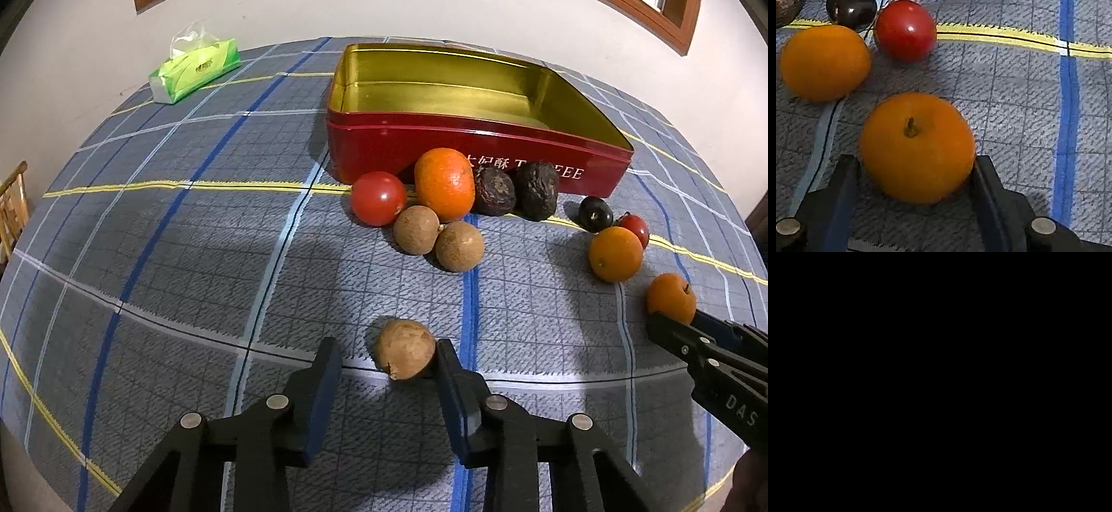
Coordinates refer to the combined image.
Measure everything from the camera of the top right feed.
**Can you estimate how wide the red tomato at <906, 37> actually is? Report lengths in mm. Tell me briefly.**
29 mm wide.

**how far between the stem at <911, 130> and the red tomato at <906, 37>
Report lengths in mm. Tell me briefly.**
It's about 50 mm.

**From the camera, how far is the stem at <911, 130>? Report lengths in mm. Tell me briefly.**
Around 106 mm.

